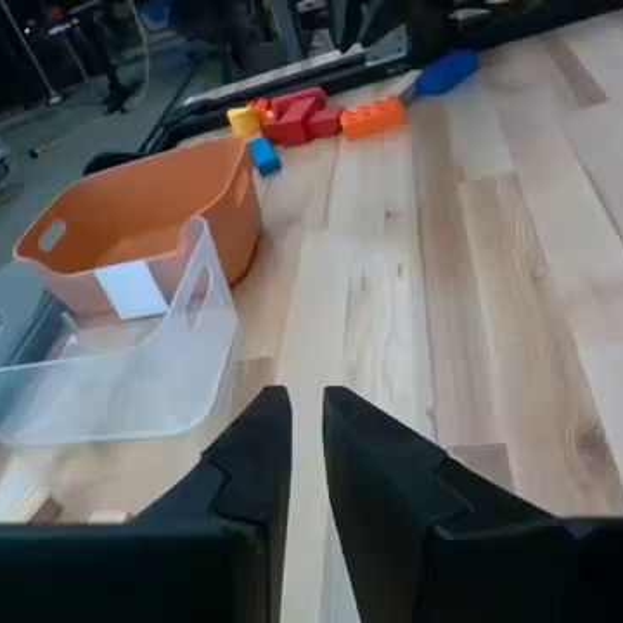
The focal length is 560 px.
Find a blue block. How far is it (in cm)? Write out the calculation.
Pixel: (447, 71)
Opposite edges: (416, 93), (475, 54)
Size in pixels = sqrt((475 - 416)^2 + (93 - 54)^2) = 71 px
Real size ≈ 7.9 cm
Distance = focal length * real size / size in pixels = 560 * 7.9 / 71 = 62.3 cm
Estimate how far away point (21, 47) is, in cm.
438.5
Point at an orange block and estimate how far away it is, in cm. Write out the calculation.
Pixel: (367, 120)
Opposite edges: (343, 127), (402, 109)
Size in pixels = sqrt((402 - 343)^2 + (127 - 109)^2) = 62 px
Real size ≈ 6.3 cm
Distance = focal length * real size / size in pixels = 560 * 6.3 / 62 = 56.9 cm
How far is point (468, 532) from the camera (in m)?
0.055
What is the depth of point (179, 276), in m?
0.437
